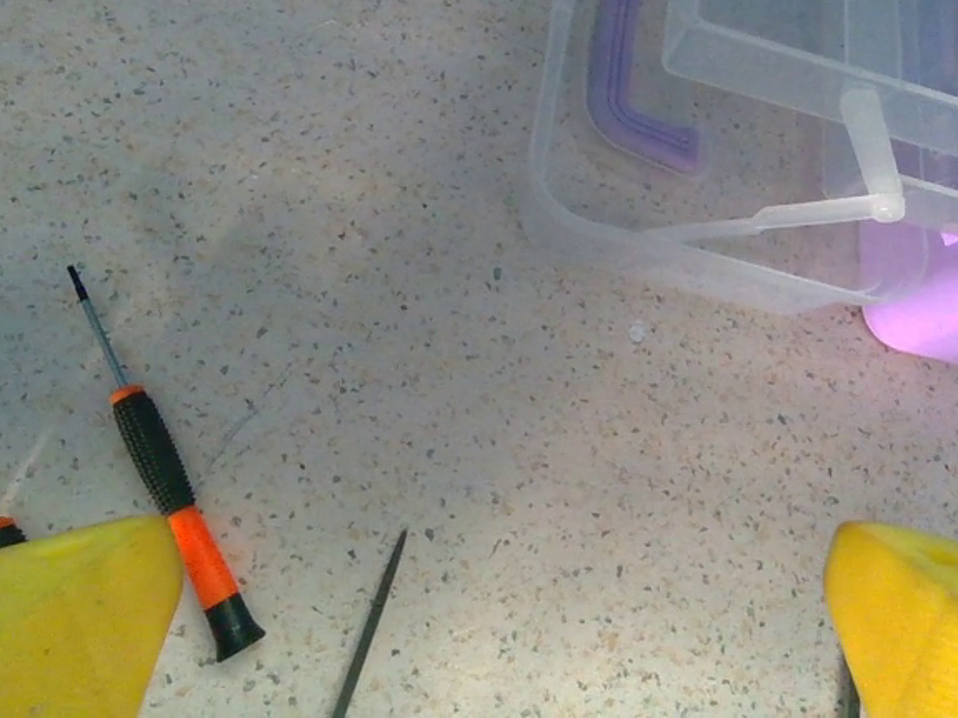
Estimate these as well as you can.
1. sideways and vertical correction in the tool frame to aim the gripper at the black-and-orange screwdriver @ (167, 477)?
left 109 mm, then down 70 mm
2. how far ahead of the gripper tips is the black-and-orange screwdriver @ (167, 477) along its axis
approximately 95 mm
